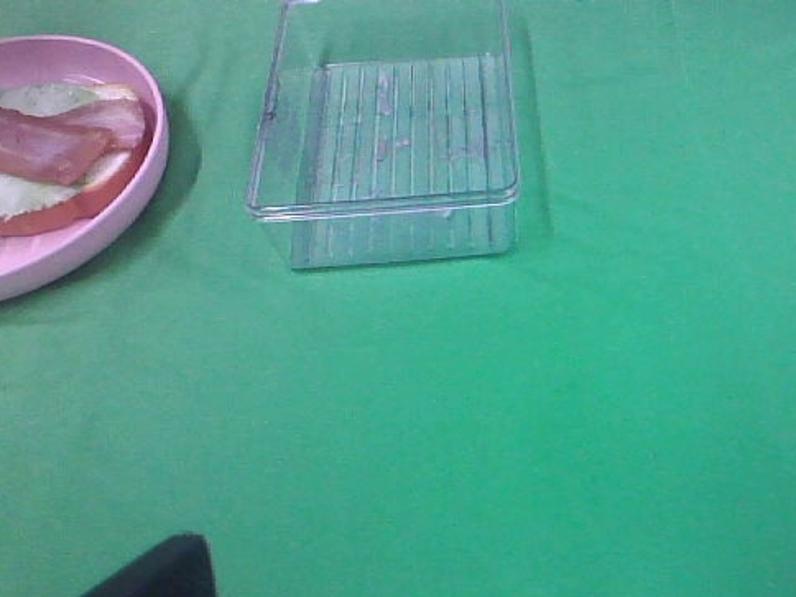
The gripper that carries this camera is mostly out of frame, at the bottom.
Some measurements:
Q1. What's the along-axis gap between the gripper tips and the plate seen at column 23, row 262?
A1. about 0.299 meters

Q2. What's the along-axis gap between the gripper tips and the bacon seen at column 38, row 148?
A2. about 0.368 meters

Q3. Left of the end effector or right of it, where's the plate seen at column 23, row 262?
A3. left

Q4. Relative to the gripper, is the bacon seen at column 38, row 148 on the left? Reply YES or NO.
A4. YES

